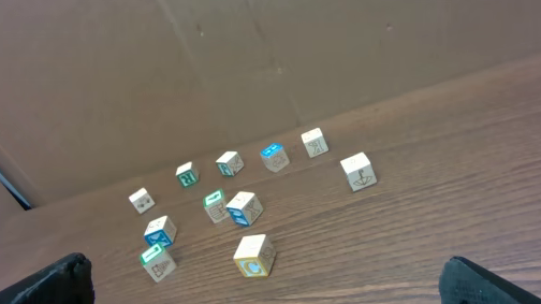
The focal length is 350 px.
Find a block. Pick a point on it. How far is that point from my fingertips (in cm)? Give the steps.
Where the fingertips would meet: at (274, 273), depth ≈ 9.5 cm
Block: at (254, 254), depth ≈ 35.0 cm
Ahead = object depth - fingertip depth = 35.0 - 9.5 = 25.5 cm
Right of the fingertips ≈ -2.0 cm
Down from the fingertips ≈ 7.4 cm
Total distance = sqrt(ahead^2 + right^2 + down^2) = sqrt(25.5^2 + (-2.0)^2 + 7.4^2) = 26.6 cm
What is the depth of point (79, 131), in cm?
79.8
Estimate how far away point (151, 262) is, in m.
0.416
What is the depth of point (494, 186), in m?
0.334
